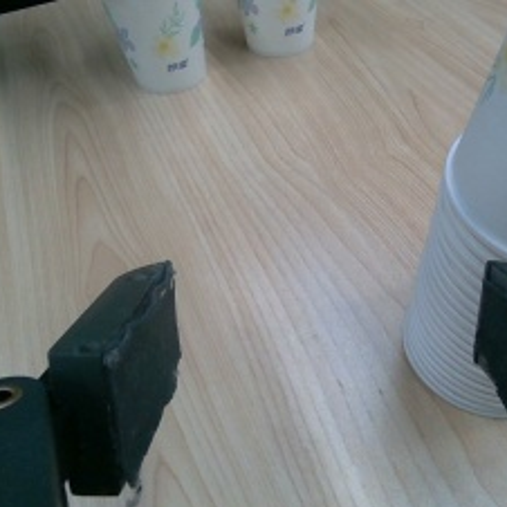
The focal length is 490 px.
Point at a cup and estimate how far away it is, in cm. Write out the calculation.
Location: (158, 25)
Edge pixels: (121, 48), (204, 41)
Span in the image = sqrt((204 - 121)**2 + (48 - 41)**2) = 83 px
True span ~ 5.6 cm
Depth = focal length * true span / span in the image = 490 * 5.6 / 83 = 33.1 cm
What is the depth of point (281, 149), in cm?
30.6
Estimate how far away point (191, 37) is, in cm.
32.6
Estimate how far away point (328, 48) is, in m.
0.375
